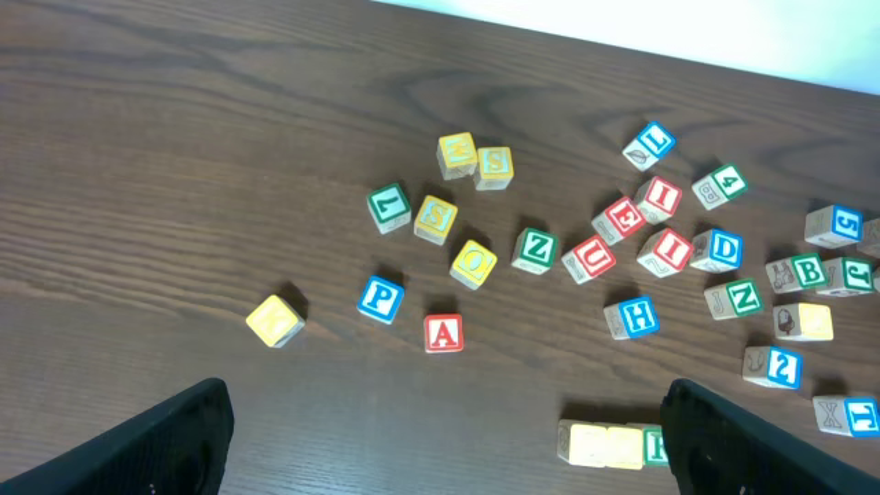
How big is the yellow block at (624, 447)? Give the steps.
Physical size ≈ 3.0 cm
Edges: (624, 428), (624, 468)
Apparent size = 468 - 428 = 40 px
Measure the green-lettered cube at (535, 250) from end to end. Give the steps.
Physical size ≈ 3.7 cm
Edges: (528, 271), (542, 231)
Apparent size = sqrt((542 - 528)^2 + (271 - 231)^2) = 42 px
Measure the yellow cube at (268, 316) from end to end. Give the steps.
Physical size ≈ 3.5 cm
Edges: (258, 306), (289, 337)
Apparent size = sqrt((289 - 258)^2 + (337 - 306)^2) = 44 px
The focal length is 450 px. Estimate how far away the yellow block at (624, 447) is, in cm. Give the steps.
Depth = focal length * physical size / apparent size = 450 * 3.0 / 40 = 33.8 cm
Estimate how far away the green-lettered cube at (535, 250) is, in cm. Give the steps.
Depth = focal length * physical size / apparent size = 450 * 3.7 / 42 = 39.6 cm
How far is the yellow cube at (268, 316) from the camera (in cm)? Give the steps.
Depth = focal length * physical size / apparent size = 450 * 3.5 / 44 = 35.8 cm
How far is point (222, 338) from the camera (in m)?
0.372
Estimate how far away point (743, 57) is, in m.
0.477
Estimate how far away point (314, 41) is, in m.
0.451
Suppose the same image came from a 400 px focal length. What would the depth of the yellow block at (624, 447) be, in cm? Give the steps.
Depth = focal length * physical size / apparent size = 400 * 3.0 / 40 = 30.0 cm
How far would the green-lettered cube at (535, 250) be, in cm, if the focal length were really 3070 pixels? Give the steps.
Depth = focal length * physical size / apparent size = 3070 * 3.7 / 42 = 270.5 cm
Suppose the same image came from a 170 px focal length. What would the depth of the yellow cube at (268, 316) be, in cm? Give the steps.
Depth = focal length * physical size / apparent size = 170 * 3.5 / 44 = 13.5 cm
